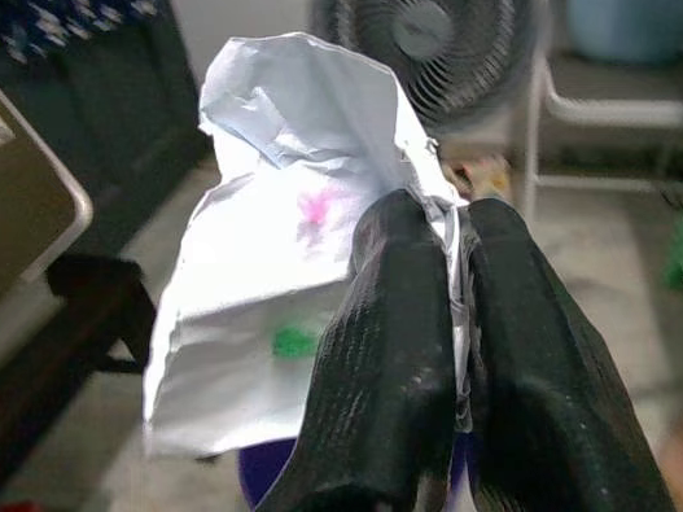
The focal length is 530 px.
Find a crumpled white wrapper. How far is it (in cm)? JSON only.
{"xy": [298, 241], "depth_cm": 11.6}
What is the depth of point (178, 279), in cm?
10.8
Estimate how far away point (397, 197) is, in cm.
9.6
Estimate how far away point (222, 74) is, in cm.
13.0
